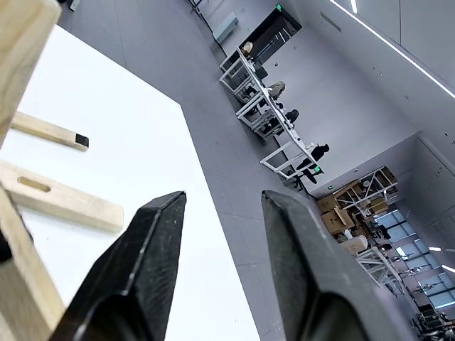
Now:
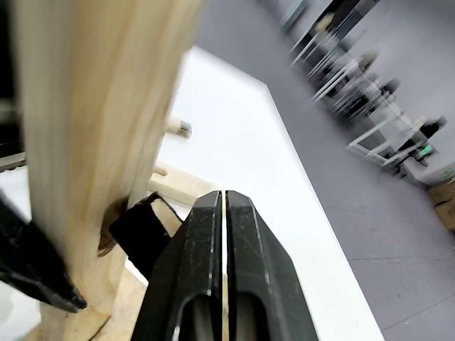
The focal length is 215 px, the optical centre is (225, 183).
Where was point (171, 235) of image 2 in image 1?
moved
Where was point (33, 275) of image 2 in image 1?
on the gripper
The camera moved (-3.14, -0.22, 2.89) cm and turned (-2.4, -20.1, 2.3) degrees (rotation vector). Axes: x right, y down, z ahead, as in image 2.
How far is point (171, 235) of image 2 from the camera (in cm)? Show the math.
Same point in image 1: it moved, so can't triangulate
Depth ≈ 8.3 cm
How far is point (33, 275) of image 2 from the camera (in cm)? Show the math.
Same point in image 1: it moves with the camera, so can't triangulate
Depth ≈ 6.7 cm
